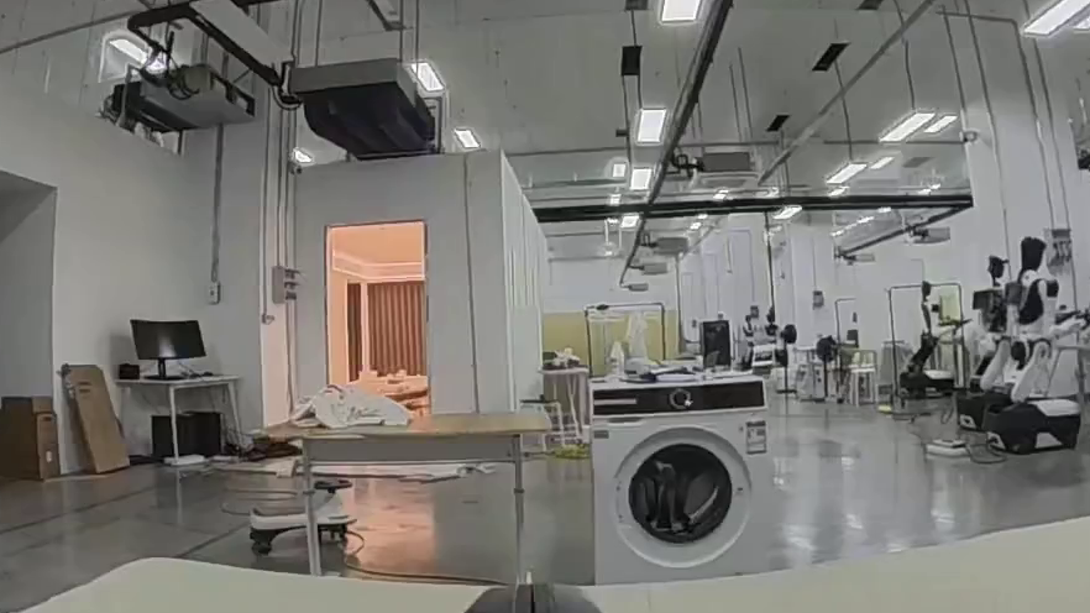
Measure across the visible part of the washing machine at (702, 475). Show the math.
True size: about 60.3 cm
Opposite edges: (593, 482), (770, 471)
Size in pixels = sqrt((770 - 593)^2 + (482 - 471)^2) = 177 px
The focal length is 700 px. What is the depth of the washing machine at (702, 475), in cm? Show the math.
Distance = focal length * true size / size in pixels = 700 * 60.3 / 177 = 238.5 cm
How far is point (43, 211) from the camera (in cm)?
487.4
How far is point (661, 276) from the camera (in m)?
9.080
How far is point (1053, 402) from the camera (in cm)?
415.1
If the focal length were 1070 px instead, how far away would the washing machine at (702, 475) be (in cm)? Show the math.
Distance = focal length * true size / size in pixels = 1070 * 60.3 / 177 = 364.5 cm
